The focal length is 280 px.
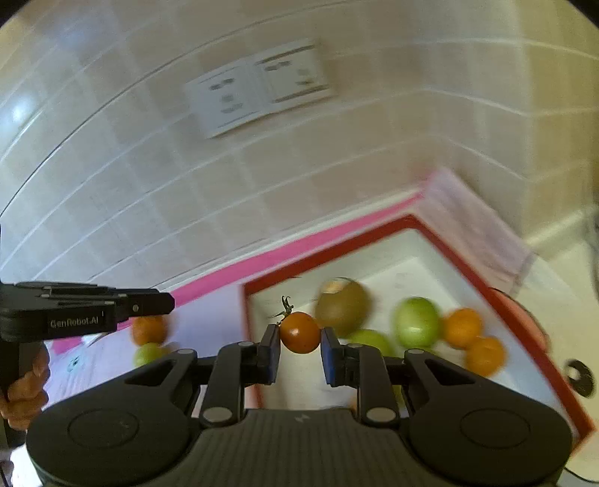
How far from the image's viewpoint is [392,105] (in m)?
0.34

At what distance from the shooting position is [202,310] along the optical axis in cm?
40.8

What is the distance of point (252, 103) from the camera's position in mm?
312

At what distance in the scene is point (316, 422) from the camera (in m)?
0.05

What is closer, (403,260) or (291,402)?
(291,402)

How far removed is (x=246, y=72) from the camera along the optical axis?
28.6 cm

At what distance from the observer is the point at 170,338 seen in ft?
1.28

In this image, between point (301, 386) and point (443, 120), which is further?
point (443, 120)

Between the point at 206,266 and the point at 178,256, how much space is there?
0.168 feet

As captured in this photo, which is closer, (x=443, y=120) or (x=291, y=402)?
(x=291, y=402)

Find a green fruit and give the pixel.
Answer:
(149, 353)

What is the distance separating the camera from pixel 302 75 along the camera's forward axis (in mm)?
299

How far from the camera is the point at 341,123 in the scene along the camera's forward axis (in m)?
0.35

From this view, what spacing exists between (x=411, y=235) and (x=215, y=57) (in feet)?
1.10

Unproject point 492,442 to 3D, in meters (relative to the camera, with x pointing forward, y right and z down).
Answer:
(0.039, 0.040, 0.037)

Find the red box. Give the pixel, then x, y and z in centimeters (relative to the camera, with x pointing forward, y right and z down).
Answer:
(411, 221), at (31.6, 13.4, -5.3)

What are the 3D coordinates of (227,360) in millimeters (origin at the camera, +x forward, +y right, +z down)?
(84, -23, 30)

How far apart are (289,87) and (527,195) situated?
12.43 inches

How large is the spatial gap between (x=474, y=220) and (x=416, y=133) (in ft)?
0.54
